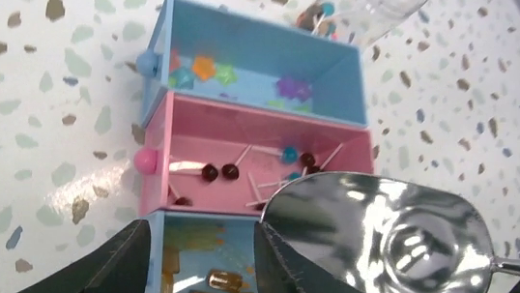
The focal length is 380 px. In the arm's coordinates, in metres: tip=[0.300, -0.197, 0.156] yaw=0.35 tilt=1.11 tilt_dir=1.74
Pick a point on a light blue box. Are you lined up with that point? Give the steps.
Light blue box: at (264, 51)
Spot straight below the gripper: (161, 237)
Gap right in the picture ≈ 0.091 m
Gap up in the picture ≈ 0.159 m
Picture right, in the arm's axes = (cos(yaw), sin(yaw)) = (cos(0.35), sin(0.35)) = (0.939, 0.343)
Picture up, in the arm's axes = (-sin(yaw), cos(yaw)) = (-0.343, 0.939)
Move = gap right × picture right + gap up × picture up = 0.091 × (0.939, 0.343) + 0.159 × (-0.343, 0.939) = (0.031, 0.181) m
Goal = tip + move = (0.300, -0.197) + (0.031, 0.181) = (0.331, -0.016) m
Length of the move = √(0.031² + 0.181²) = 0.184 m
Lined up (within 0.02 m)? 0.184 ≥ 0.02, so no
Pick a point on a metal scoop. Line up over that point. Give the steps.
Metal scoop: at (410, 244)
Spot straight below the gripper: (161, 237)
Gap right in the picture ≈ 0.106 m
Gap up in the picture ≈ -0.006 m
Picture right, in the arm's axes = (cos(yaw), sin(yaw)) = (cos(0.35), sin(0.35)) = (0.939, 0.343)
Picture up, in the arm's axes = (-sin(yaw), cos(yaw)) = (-0.343, 0.939)
Move = gap right × picture right + gap up × picture up = 0.106 × (0.939, 0.343) + (-0.006) × (-0.343, 0.939) = (0.102, 0.031) m
Goal = tip + move = (0.300, -0.197) + (0.102, 0.031) = (0.402, -0.166) m
Length of the move = √(0.102² + 0.031²) = 0.107 m
Lined up already (within 0.02 m)? 0.107 ≥ 0.02, so no
